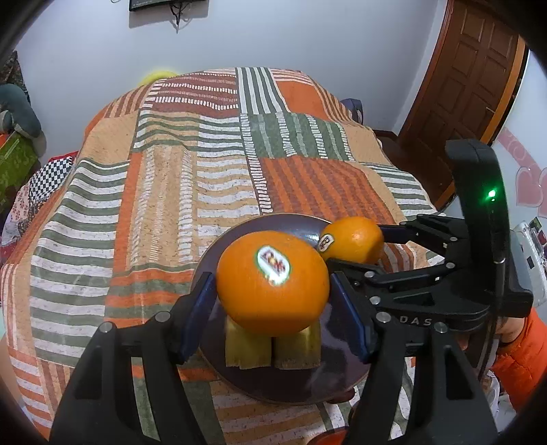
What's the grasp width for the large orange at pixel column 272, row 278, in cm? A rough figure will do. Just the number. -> 6
